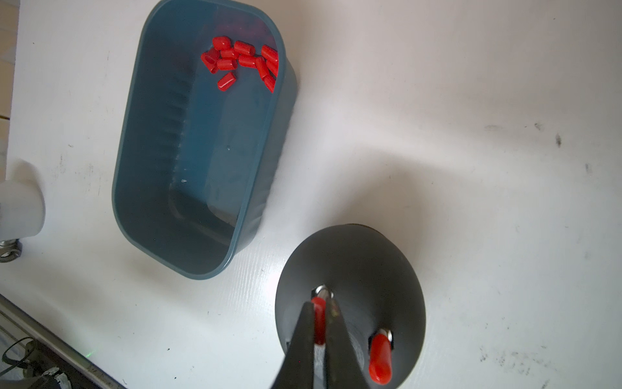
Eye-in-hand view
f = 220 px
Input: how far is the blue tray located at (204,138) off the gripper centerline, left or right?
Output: 151 mm left
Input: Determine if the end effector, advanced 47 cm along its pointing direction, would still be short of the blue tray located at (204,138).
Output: no
